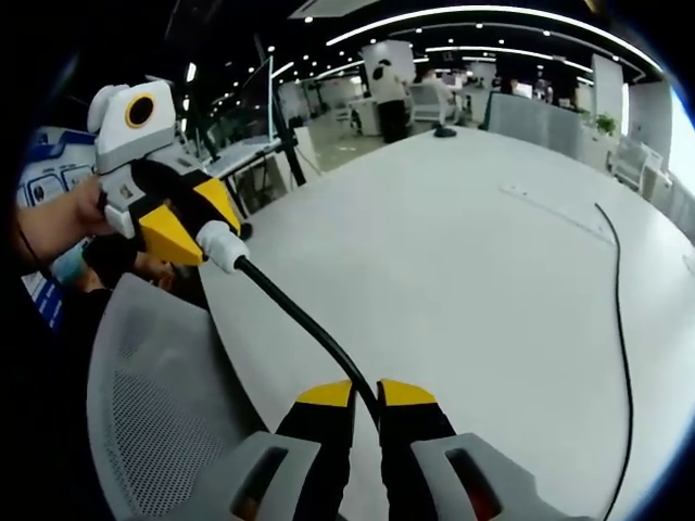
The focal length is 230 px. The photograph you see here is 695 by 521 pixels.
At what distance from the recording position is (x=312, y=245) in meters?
0.389

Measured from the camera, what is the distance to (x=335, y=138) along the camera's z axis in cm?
416.3

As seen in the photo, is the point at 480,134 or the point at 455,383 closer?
the point at 455,383

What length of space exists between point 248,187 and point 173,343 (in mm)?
2619

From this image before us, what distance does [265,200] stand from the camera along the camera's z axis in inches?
94.27

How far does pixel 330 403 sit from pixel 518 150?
0.941 m

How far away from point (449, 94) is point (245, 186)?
2.821 metres

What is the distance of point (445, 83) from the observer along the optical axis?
2458 mm

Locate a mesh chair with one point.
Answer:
(141, 434)

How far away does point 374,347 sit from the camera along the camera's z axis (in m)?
0.236

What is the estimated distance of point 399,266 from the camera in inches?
12.40

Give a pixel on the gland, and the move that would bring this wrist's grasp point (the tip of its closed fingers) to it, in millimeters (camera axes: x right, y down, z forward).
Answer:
(225, 248), offset (-72, -73, -22)

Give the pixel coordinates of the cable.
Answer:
(297, 317)

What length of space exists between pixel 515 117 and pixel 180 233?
48.05 inches

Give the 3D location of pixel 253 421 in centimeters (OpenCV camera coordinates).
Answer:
(-12.2, 17.7, 20.5)

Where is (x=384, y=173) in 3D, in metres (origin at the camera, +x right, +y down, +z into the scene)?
(0.070, -0.254, 0.560)

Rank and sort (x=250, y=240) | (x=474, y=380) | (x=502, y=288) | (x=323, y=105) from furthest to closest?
1. (x=323, y=105)
2. (x=250, y=240)
3. (x=502, y=288)
4. (x=474, y=380)

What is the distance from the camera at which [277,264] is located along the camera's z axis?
37.3 centimetres

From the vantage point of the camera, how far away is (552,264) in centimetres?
25.3

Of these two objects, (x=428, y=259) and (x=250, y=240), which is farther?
(x=250, y=240)
